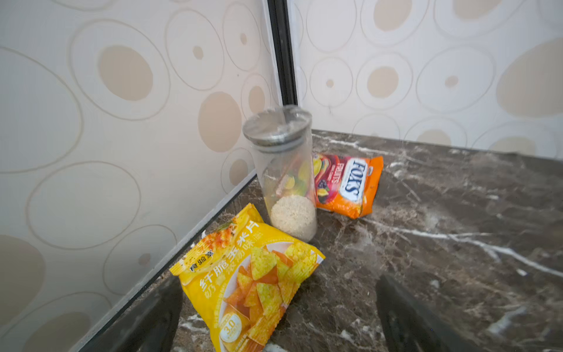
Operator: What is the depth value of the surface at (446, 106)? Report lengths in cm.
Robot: 36.6 cm.
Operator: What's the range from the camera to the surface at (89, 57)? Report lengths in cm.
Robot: 21.1 cm.
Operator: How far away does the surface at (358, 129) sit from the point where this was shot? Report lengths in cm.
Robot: 47.7 cm.
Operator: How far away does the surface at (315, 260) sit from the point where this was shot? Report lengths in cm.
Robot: 21.3 cm.
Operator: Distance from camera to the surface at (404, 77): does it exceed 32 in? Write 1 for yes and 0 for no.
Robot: 0
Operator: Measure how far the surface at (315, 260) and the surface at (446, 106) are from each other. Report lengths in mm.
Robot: 376 mm.
